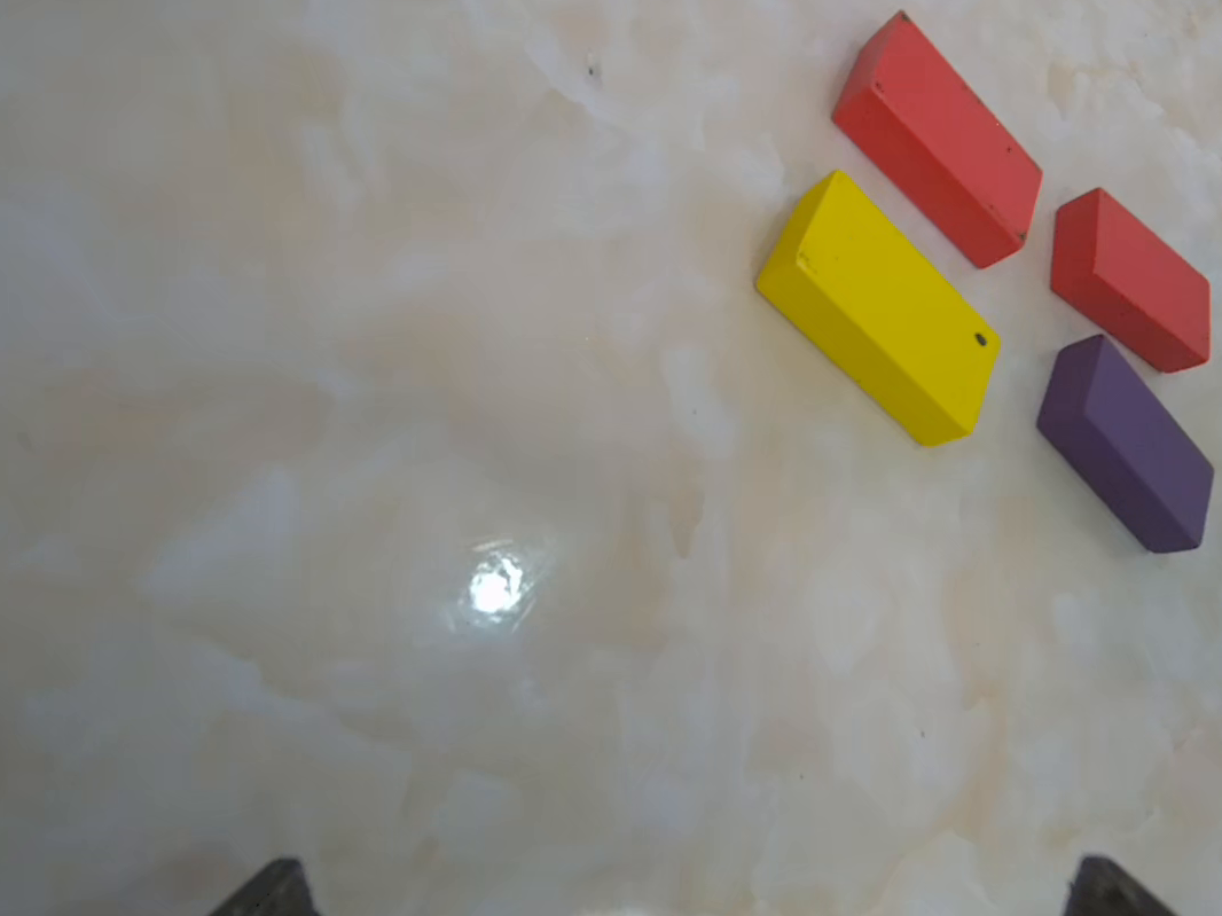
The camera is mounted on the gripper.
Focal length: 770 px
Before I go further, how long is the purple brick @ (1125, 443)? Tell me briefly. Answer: 65 mm or so.
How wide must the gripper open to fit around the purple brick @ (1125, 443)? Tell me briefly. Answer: 32 mm, roughly.
